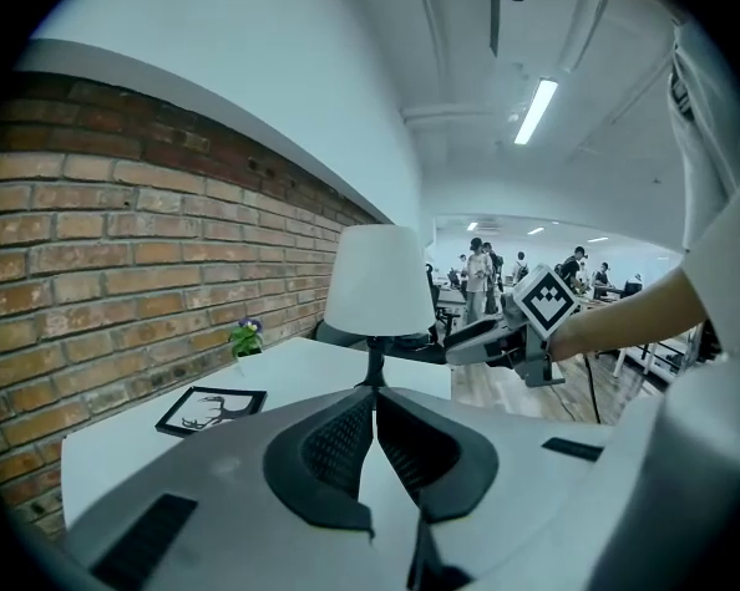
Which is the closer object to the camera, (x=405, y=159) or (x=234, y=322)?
(x=234, y=322)

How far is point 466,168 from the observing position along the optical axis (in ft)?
8.787

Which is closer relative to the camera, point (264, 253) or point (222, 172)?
point (222, 172)

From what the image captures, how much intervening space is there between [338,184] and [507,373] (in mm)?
2279

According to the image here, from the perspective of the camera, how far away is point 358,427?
0.086 meters

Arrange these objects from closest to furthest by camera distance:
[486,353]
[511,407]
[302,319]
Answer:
[486,353]
[302,319]
[511,407]

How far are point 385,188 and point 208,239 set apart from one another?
3.831 feet

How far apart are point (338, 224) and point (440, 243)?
3.616m

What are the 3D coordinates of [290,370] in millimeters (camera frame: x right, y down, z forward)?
(-224, 212, 489)

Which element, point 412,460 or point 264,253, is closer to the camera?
point 412,460

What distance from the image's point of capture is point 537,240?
3.493 metres

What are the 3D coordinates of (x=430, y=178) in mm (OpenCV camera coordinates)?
(1063, -2062, 2931)

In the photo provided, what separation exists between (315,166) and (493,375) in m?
2.255

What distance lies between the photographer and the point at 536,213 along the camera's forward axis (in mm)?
2408

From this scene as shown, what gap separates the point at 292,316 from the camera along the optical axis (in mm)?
722

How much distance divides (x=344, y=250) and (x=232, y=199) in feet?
1.409

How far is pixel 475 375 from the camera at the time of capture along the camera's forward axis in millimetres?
1712

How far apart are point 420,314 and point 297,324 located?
604mm

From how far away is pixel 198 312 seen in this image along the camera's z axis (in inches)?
15.24

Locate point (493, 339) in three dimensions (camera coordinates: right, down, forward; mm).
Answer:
(165, 58, 222)

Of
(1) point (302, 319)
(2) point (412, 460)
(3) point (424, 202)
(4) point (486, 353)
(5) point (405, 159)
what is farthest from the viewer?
(3) point (424, 202)

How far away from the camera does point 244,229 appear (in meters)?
0.494

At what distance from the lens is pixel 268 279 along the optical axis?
600mm
